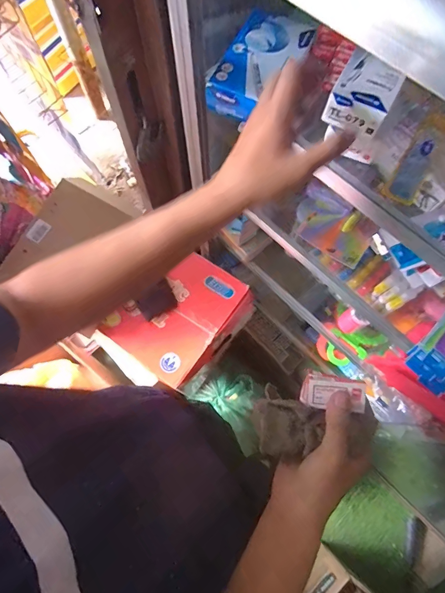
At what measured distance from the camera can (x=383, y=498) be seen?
123.4 cm

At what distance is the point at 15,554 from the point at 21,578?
1.2 cm

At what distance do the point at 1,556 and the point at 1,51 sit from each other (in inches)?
58.62

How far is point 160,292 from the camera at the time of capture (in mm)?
828

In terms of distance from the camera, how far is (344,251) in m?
0.62

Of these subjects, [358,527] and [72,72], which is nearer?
[358,527]

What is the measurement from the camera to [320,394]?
0.32m

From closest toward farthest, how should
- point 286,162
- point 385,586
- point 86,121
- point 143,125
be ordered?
point 286,162, point 143,125, point 385,586, point 86,121

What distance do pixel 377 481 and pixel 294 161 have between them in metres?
1.35

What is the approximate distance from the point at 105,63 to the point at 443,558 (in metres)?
1.68

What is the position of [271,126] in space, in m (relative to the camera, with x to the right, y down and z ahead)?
(0.040, -0.139, 0.279)

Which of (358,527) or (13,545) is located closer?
(13,545)

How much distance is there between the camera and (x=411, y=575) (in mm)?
1175

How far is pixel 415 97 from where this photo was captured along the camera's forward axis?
0.50 meters

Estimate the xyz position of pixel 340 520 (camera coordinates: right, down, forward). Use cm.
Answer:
(43.5, 82.7, 126.0)

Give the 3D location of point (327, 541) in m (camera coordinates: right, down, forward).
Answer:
(0.377, 0.880, 1.228)

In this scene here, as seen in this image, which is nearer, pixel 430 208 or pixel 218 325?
pixel 430 208

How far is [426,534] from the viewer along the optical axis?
3.847ft

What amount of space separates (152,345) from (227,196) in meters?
0.56

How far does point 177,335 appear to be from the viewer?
0.80 meters

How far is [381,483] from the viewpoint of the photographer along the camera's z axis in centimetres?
124.4

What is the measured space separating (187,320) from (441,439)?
1.871 ft

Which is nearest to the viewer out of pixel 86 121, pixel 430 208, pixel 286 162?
pixel 286 162
